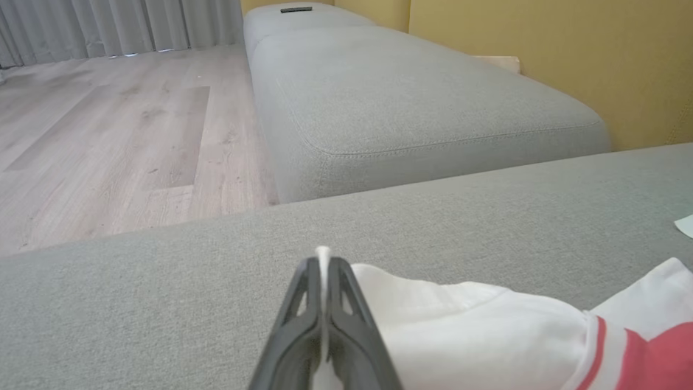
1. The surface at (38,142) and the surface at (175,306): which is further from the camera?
The surface at (38,142).
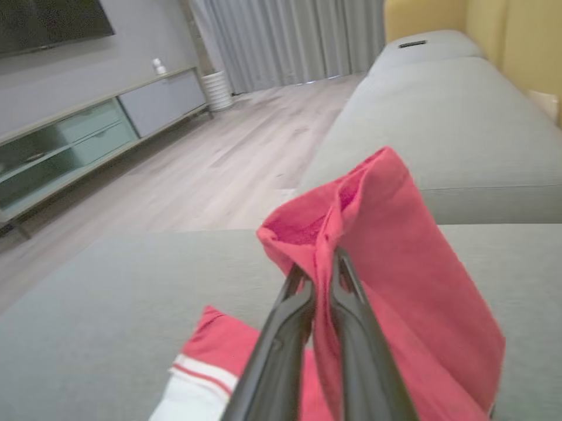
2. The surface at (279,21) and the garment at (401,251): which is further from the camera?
The surface at (279,21).
